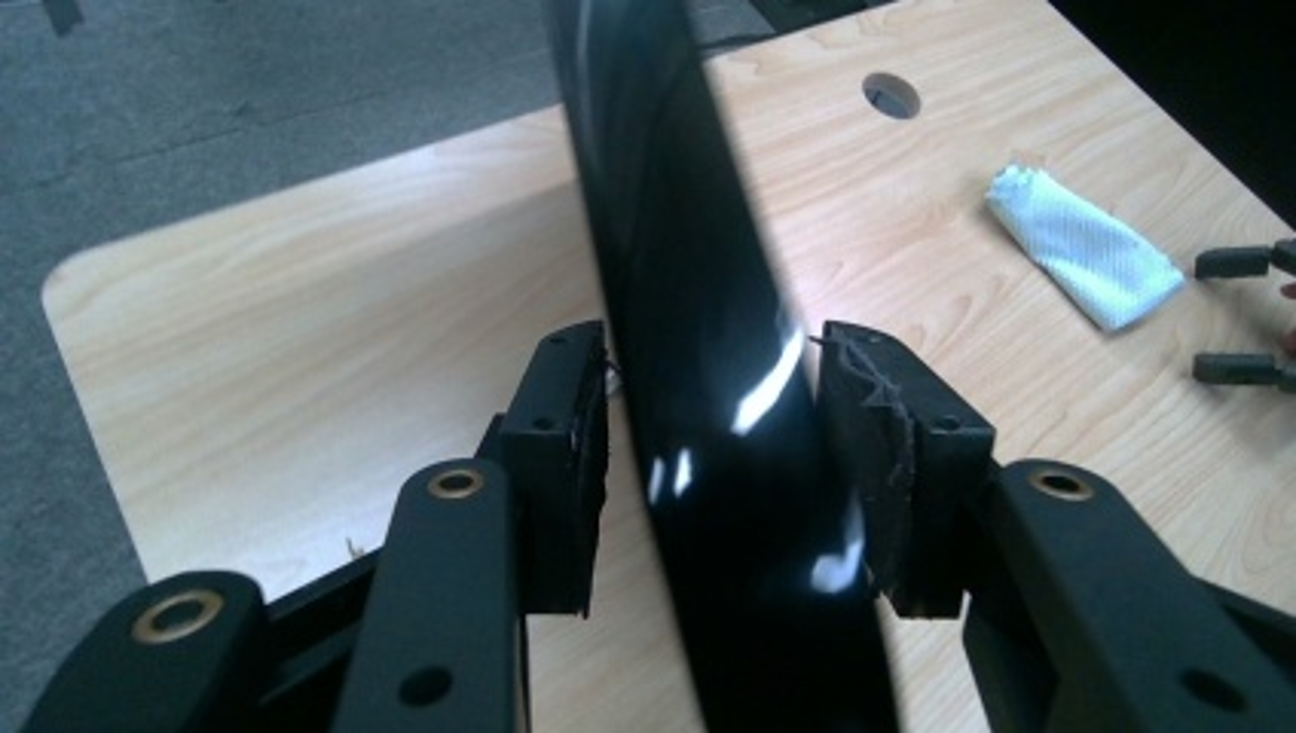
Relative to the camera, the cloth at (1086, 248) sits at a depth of 44.6 cm.
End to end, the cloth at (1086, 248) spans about 13.4 cm.
